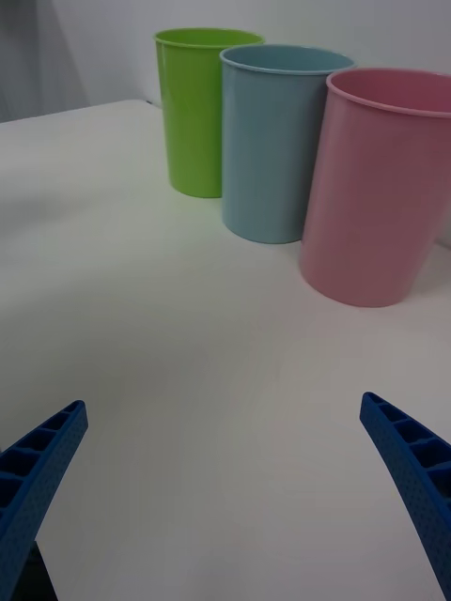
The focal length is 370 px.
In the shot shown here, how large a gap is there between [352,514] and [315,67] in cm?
52.3

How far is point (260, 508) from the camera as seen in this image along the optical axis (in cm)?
28.2

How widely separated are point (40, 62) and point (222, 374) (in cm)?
173.2

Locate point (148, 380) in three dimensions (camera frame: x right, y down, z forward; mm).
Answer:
(-71, 76, 363)

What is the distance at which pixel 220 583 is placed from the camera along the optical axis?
247mm

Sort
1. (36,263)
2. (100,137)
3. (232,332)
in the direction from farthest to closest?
(100,137)
(36,263)
(232,332)

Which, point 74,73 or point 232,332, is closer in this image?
point 232,332

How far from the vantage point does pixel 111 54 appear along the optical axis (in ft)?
3.518

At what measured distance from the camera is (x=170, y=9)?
0.808 meters

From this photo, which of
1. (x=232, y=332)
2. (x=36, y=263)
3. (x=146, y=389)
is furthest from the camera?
(x=36, y=263)

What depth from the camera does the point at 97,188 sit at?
647mm

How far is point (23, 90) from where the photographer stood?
72.70 inches

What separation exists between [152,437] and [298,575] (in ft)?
0.493

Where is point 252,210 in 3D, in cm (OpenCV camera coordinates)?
(4.2, -12.7, 50.6)

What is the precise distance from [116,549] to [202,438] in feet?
0.336

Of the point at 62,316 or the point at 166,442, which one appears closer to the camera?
the point at 166,442

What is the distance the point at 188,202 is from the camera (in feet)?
2.023

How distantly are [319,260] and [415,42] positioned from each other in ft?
1.081

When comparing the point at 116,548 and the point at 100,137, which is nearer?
the point at 116,548

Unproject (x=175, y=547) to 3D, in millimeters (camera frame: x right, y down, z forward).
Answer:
(-33, 175, 262)

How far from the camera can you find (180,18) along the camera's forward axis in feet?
2.605

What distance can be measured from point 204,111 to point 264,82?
0.158m

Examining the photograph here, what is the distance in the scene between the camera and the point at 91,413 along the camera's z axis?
1.099 feet
